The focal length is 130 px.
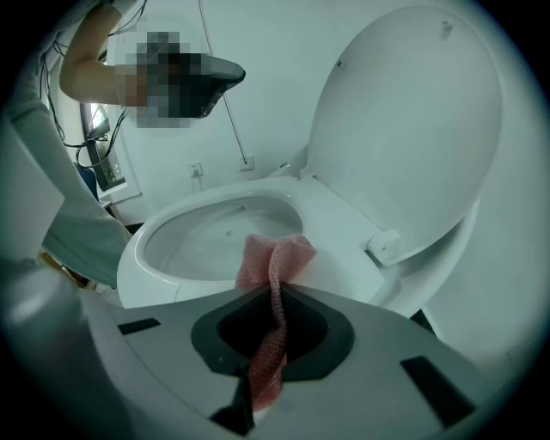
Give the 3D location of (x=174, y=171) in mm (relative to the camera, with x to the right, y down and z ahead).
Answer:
(-687, -326, 724)

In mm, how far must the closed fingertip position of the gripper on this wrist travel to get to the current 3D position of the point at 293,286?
24

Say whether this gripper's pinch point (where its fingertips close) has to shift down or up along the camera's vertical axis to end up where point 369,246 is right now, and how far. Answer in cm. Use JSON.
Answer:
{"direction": "up", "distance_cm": 2.1}

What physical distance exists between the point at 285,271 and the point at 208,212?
312 millimetres

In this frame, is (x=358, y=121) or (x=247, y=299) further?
(x=358, y=121)

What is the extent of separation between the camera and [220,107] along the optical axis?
0.592 metres

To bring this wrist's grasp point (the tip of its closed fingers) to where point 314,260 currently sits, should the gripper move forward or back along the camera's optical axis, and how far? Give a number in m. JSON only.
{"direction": "forward", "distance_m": 0.028}

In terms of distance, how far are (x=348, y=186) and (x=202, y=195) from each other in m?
0.342

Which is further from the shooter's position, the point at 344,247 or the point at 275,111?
the point at 275,111

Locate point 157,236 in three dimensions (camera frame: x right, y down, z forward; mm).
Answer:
(-263, 39, 232)

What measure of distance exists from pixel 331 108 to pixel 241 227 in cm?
39.2

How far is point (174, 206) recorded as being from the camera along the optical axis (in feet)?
0.912

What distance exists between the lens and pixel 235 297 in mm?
76

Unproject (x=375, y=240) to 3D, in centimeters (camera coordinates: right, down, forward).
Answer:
(11.7, 2.4, 13.0)

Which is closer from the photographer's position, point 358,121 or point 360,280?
point 360,280

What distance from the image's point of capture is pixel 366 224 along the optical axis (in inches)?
6.04

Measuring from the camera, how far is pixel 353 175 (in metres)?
0.203

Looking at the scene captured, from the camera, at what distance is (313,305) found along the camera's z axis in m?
0.066

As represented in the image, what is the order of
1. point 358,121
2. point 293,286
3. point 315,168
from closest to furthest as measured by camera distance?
1. point 293,286
2. point 358,121
3. point 315,168

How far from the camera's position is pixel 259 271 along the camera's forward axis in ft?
0.367

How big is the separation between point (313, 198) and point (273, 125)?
71.1 centimetres

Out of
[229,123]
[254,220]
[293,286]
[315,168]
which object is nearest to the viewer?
[293,286]

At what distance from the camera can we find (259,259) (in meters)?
0.114

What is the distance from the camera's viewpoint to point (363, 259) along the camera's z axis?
0.399 feet

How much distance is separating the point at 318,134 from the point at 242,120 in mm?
605

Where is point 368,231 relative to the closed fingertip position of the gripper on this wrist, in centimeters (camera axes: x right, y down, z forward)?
(12.5, -3.8, 3.8)

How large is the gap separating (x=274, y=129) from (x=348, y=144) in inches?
26.18
